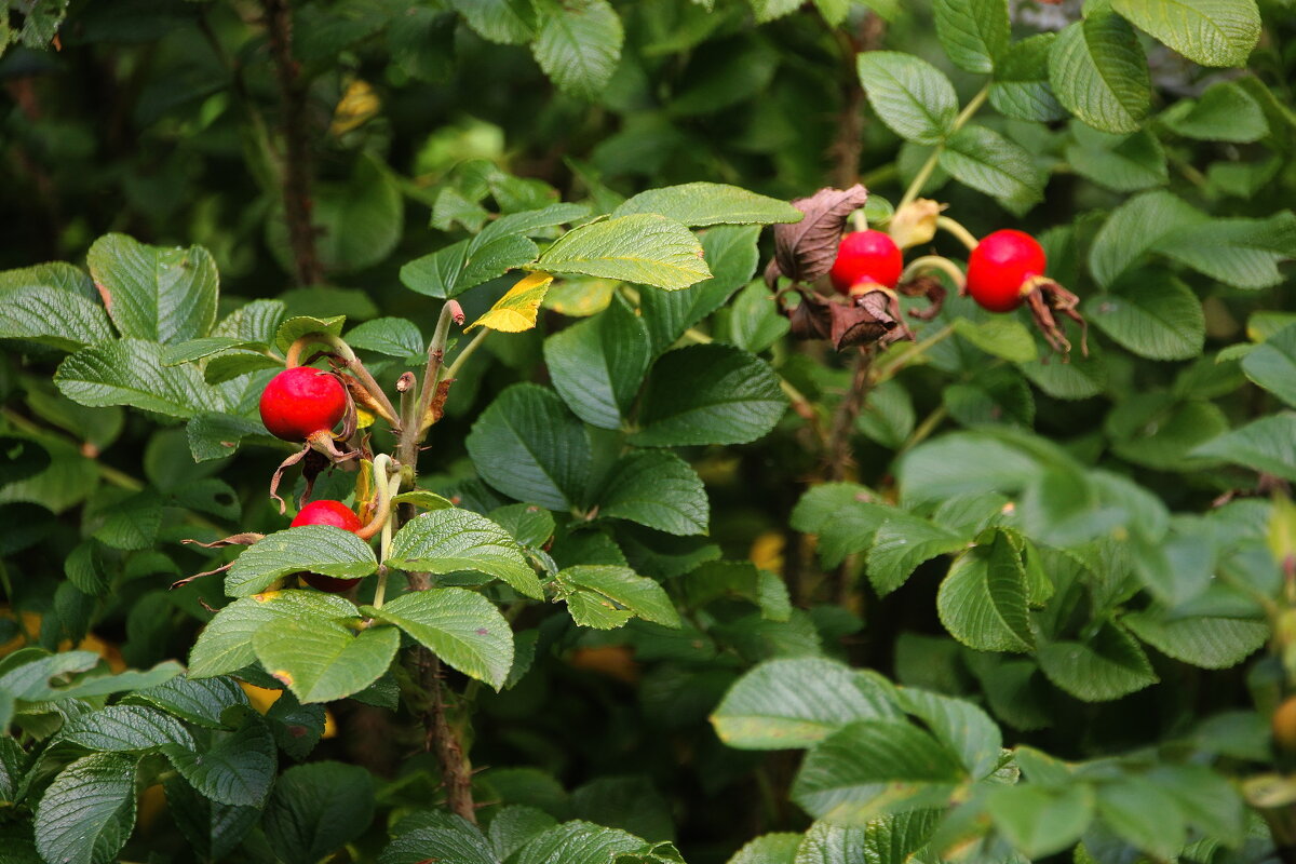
**Question:** If you stretched a string from the green leaf at (797,703) straight to the brown withered leaf at (815,232), how long would it be?
a: 8 cm
b: 36 cm
c: 16 cm
**Answer:** c: 16 cm

**Question:** The brown withered leaf at (815,232): how wide?
**Answer:** 2 cm

**Question:** would the shiny red fruit at (336,521) be more than 4 cm across
a: Yes
b: No
**Answer:** b: No

**Question:** What is the length of the brown withered leaf at (815,232) at its widest or tallest, whichever is longer?
**Answer:** 4 cm

**Question:** The pair of red rose hips at (986,267) is how far from the camera?
a: 37 cm
b: 55 cm
**Answer:** b: 55 cm

**Question:** Which is closer to the camera if you compare the shiny red fruit at (336,521) and the brown withered leaf at (815,232)?
a: the shiny red fruit
b: the brown withered leaf
**Answer:** a: the shiny red fruit

